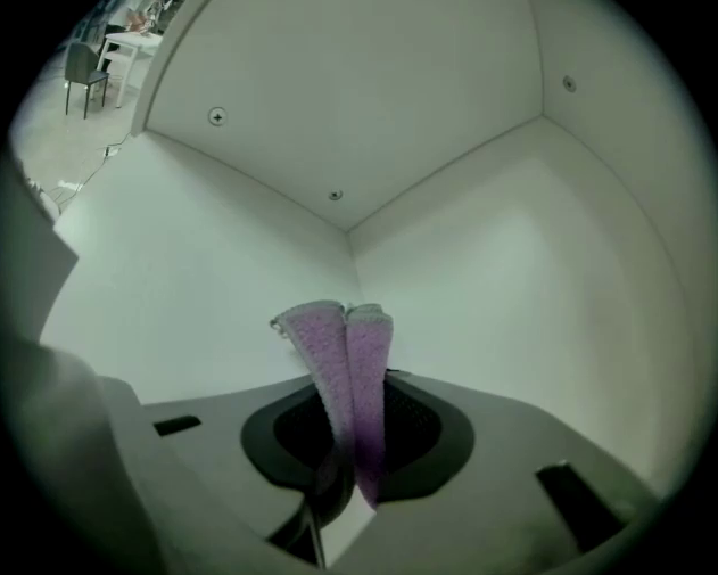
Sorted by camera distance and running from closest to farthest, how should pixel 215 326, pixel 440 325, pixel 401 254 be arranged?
pixel 215 326, pixel 440 325, pixel 401 254

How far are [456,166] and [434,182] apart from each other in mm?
33

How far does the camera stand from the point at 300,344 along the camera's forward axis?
7.8cm

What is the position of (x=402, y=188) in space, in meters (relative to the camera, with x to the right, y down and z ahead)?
(0.051, -0.117, 0.184)

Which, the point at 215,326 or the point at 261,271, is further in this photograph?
the point at 261,271

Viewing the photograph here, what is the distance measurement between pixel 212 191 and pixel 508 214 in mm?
250

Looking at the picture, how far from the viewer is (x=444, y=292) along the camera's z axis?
0.480 feet

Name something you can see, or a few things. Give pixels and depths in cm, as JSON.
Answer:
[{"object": "purple cloth", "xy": [353, 374], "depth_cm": 8.4}]

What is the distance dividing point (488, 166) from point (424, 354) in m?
0.204

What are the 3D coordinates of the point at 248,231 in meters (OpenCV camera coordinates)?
(-0.086, -0.043, 0.117)

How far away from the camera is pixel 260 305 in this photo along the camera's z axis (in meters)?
0.105

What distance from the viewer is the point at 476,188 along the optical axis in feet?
0.459

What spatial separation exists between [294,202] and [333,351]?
0.162 meters

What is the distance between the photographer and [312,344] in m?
0.078

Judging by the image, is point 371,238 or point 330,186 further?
point 371,238

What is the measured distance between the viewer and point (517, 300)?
0.107 metres

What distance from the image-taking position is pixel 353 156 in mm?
139

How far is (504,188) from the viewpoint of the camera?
4.78 inches
